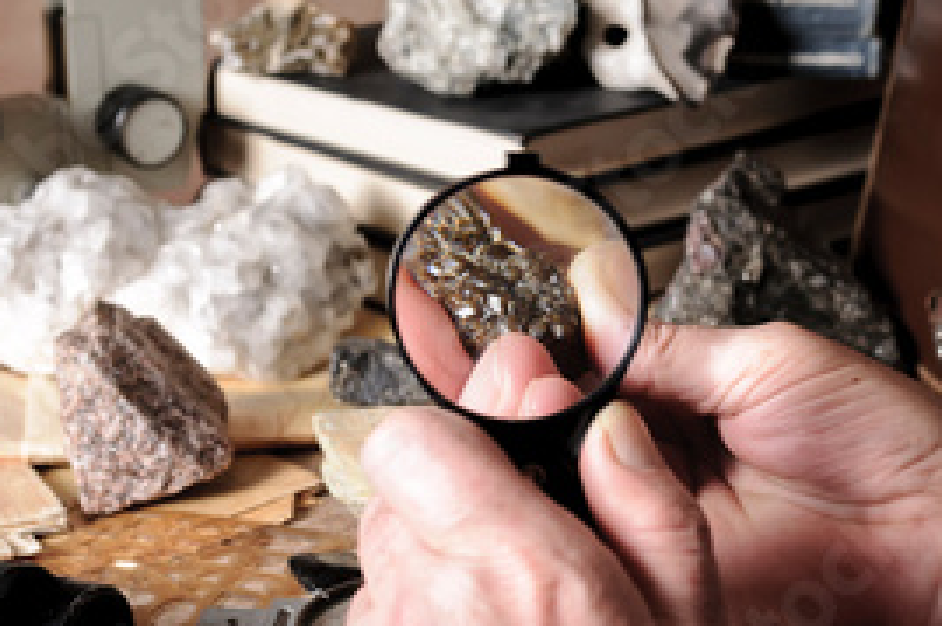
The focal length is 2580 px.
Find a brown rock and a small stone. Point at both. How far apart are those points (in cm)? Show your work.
Brown rock: at (138, 410), depth ≈ 100.7 cm
Small stone: at (768, 267), depth ≈ 110.6 cm
Gap across the image ≈ 25.9 cm
Depth gap = 110.6 - 100.7 = 9.9 cm
Distance = √(gap across the image² + depth gap²) = √(25.9² + 9.9²) = 27.7 cm
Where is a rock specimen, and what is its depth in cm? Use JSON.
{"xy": [166, 271], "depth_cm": 114.5}
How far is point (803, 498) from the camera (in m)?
0.886
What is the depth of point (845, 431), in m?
0.867
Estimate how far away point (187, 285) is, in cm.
113.8
